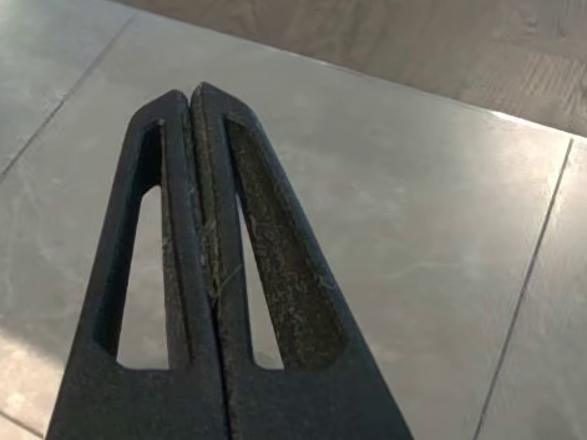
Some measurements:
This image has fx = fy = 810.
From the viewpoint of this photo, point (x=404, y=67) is 106.5 cm away.
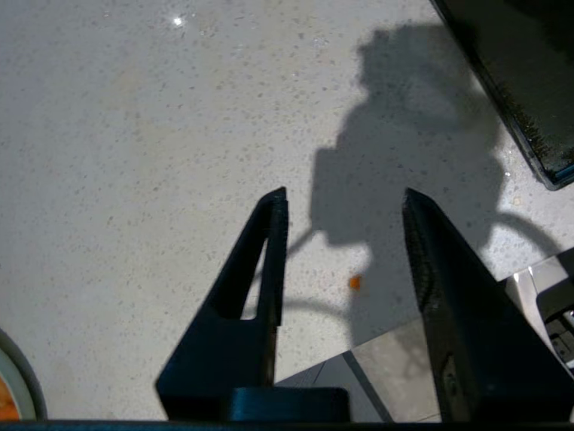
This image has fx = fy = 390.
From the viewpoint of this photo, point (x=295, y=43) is 28.0 cm away.
